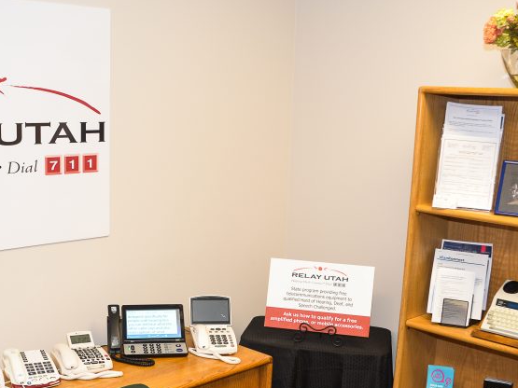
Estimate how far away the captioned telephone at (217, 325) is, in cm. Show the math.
Edge pixels: (209, 295), (216, 359)
Actual size across the view ≈ 28.2 cm
Size in the image = sqrt((216 - 209)^2 + (359 - 295)^2) = 64 px
Focal length ≈ 750 px
Depth = focal length * actual size / size in the image = 750 * 28.2 / 64 = 330.5 cm
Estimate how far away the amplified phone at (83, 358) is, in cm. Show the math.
Edge pixels: (53, 350), (121, 374)
Actual size across the view ≈ 28.3 cm
Size in the image = sqrt((121 - 53)^2 + (374 - 350)^2) = 72 px
Depth = focal length * actual size / size in the image = 750 * 28.3 / 72 = 294.8 cm
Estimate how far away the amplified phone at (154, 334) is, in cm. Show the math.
Edge pixels: (121, 331), (185, 331)
Actual size across the view ≈ 27.0 cm
Size in the image = 185 - 121 = 64 px
Depth = focal length * actual size / size in the image = 750 * 27.0 / 64 = 316.4 cm
